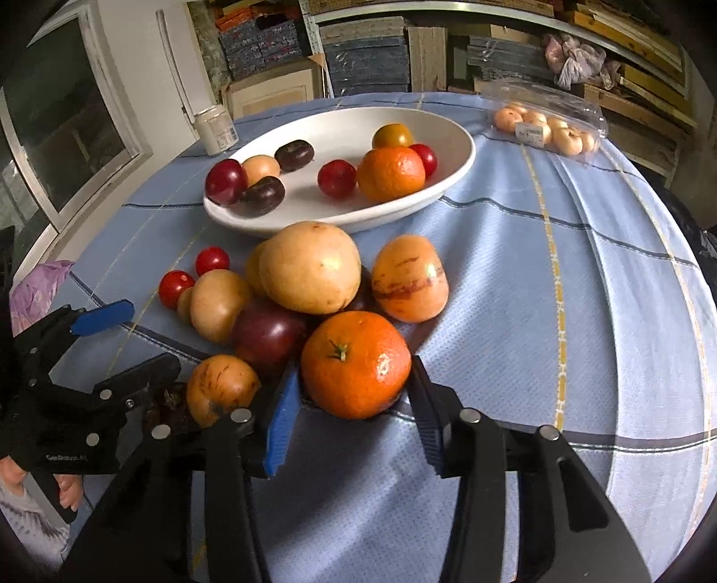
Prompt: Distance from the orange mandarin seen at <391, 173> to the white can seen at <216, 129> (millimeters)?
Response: approximately 384 millimeters

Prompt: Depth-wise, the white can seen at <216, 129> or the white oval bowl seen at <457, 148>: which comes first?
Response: the white oval bowl

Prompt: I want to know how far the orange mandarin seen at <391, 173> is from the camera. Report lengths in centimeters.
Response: approximately 16.4 centimeters

